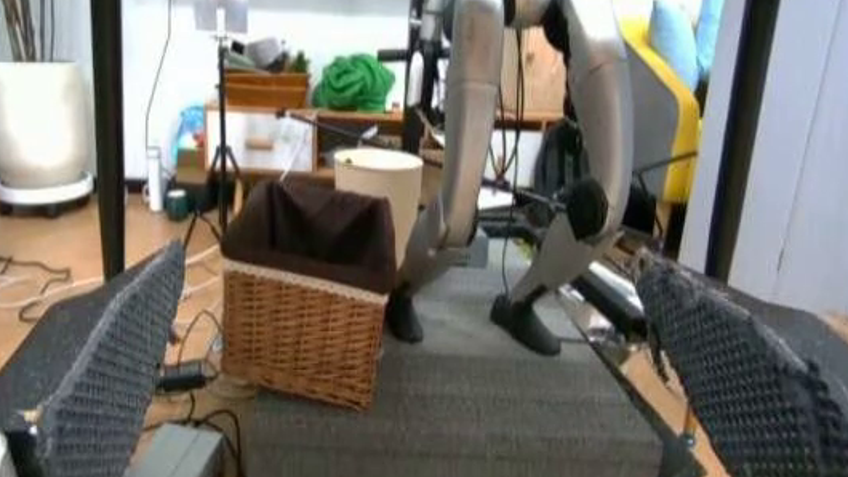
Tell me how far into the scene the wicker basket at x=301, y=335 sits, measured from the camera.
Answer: The camera is 37.4 in from the wicker basket at x=301, y=335.
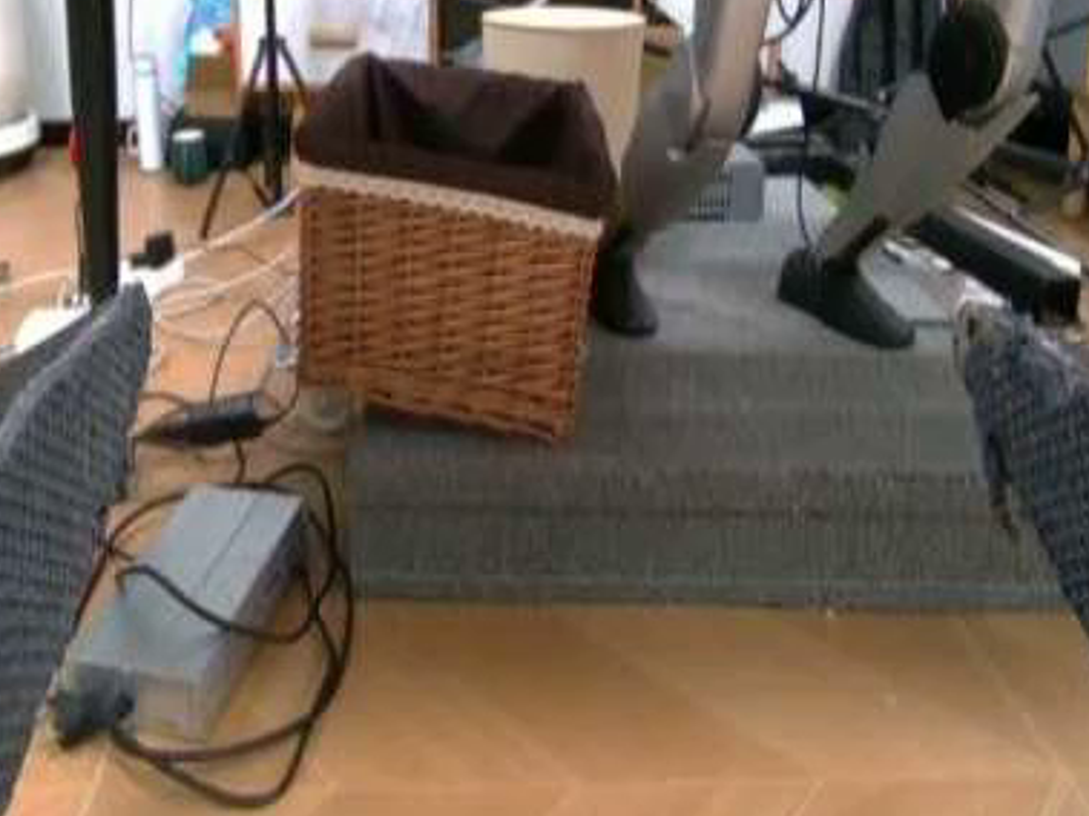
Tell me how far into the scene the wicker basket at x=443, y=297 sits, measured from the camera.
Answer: The camera is 36.6 in from the wicker basket at x=443, y=297.
